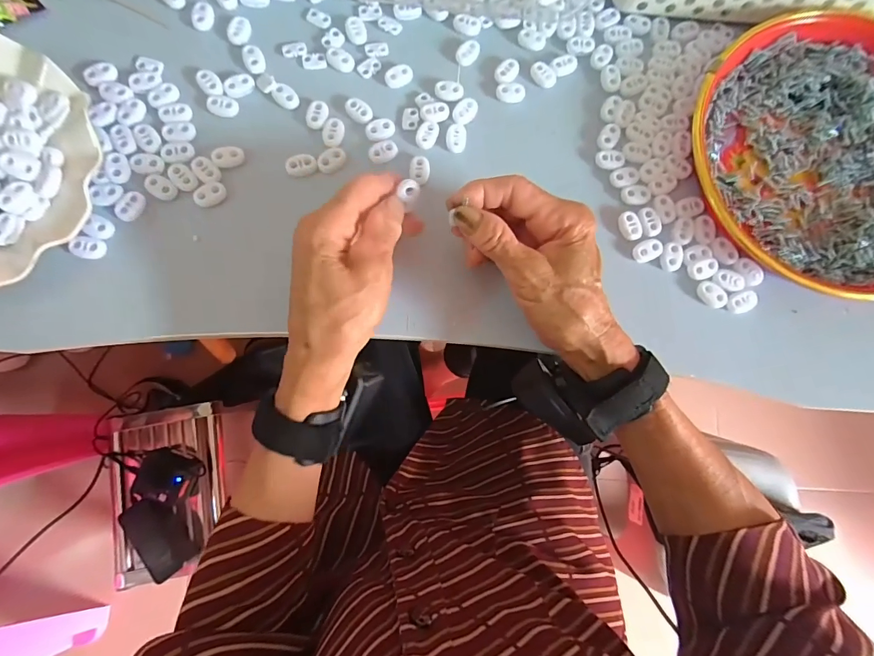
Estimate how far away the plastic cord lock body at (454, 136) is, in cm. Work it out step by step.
Opposite edges: (455, 123), (455, 153)
Real size ~ 2.3 cm
Size in pixels = 153 - 123 = 30 px
Focal length ~ 410 px
Distance = focal length * real size / size in pixels = 410 * 2.3 / 30 = 31.4 cm
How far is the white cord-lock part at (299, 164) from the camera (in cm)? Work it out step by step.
Opposite edges: (284, 165), (317, 165)
Real size ~ 2.4 cm
Size in pixels = 317 - 284 = 33 px
Distance = focal length * real size / size in pixels = 410 * 2.4 / 33 = 29.8 cm
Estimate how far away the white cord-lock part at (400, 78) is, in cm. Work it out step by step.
Opposite edges: (384, 76), (413, 76)
Real size ~ 2.2 cm
Size in pixels = 413 - 384 = 29 px
Distance = focal length * real size / size in pixels = 410 * 2.2 / 29 = 31.1 cm
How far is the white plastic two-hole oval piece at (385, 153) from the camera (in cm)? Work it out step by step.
Opposite edges: (368, 151), (398, 151)
Real size ~ 2.2 cm
Size in pixels = 398 - 368 = 30 px
Distance = focal length * real size / size in pixels = 410 * 2.2 / 30 = 30.1 cm
